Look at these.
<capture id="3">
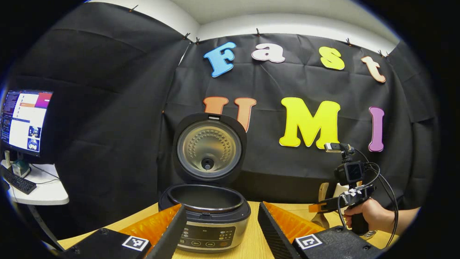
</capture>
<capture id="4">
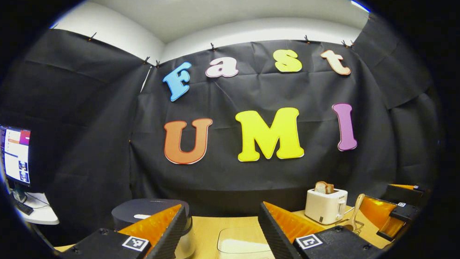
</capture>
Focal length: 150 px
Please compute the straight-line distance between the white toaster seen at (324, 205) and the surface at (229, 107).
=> Around 72.4 centimetres.
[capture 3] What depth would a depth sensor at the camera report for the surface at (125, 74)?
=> Around 66.0 centimetres.
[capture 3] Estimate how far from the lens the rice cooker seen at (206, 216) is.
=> Around 21.4 centimetres.
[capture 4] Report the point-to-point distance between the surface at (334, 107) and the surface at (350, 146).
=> Around 25.0 centimetres.
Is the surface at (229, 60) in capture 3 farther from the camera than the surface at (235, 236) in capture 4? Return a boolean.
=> True
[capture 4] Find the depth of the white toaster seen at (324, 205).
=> Around 41.1 centimetres.
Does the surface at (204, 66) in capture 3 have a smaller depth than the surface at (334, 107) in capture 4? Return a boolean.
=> False
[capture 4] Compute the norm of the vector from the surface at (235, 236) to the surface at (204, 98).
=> Around 84.7 centimetres.
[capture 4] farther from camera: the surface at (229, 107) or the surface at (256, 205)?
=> The surface at (229, 107).
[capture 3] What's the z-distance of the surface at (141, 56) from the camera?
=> Around 73.5 centimetres.
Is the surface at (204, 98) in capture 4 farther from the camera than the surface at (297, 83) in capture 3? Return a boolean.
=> True
